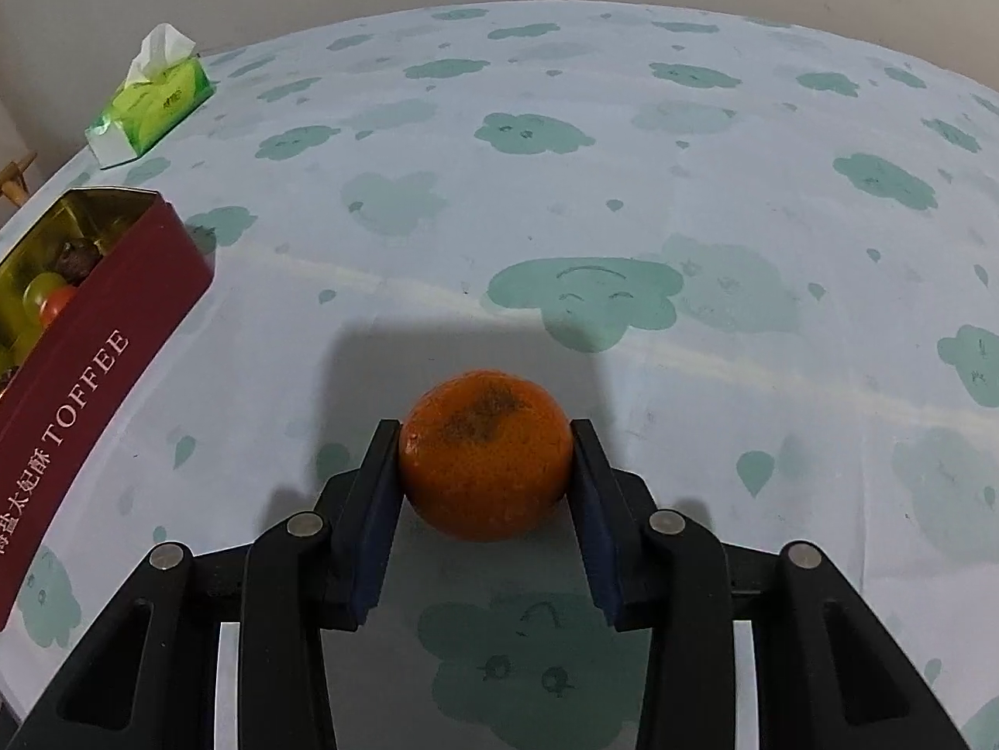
nearer of the green tissue pack at [158, 94] and the orange at [485, 451] ... the orange
